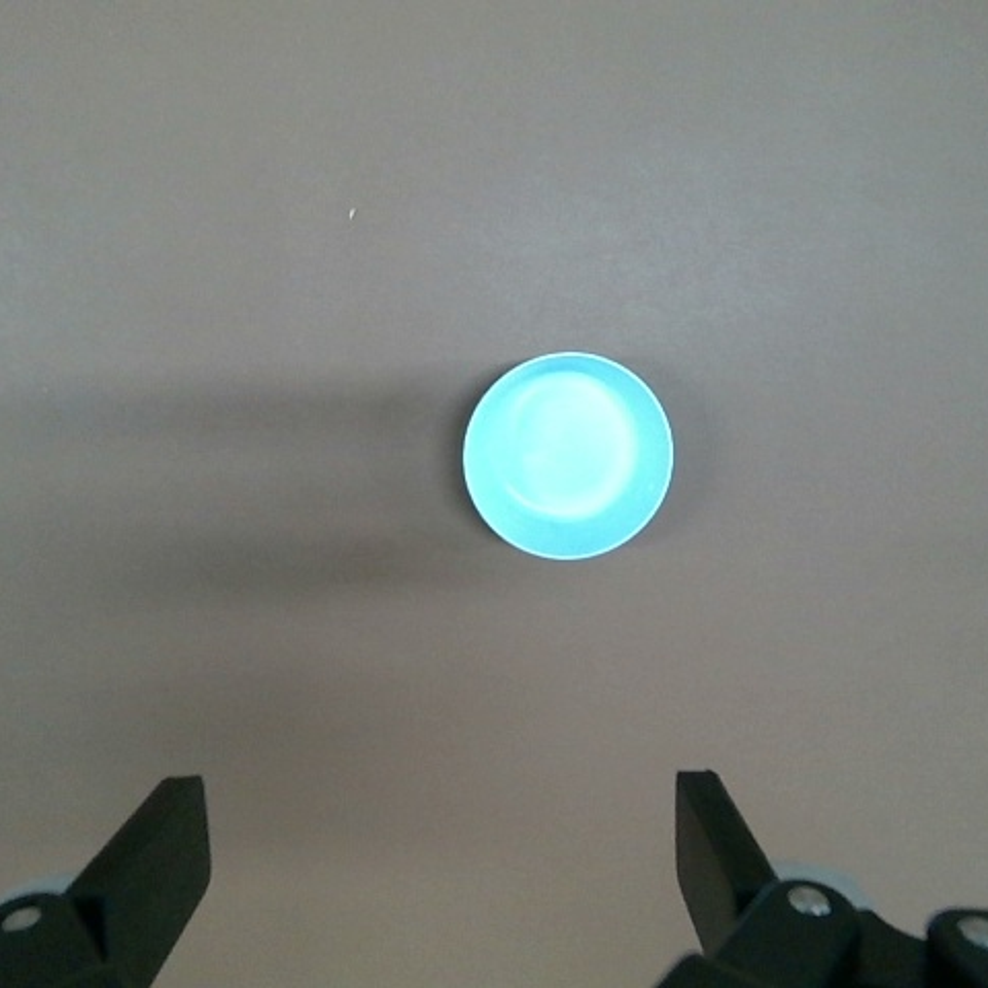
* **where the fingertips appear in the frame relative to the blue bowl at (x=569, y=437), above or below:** Below.
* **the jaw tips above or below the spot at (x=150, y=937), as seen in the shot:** Above.
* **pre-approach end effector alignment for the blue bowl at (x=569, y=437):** Right by 5.9 cm, up by 5.8 cm.
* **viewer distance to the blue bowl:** 49.1 cm.
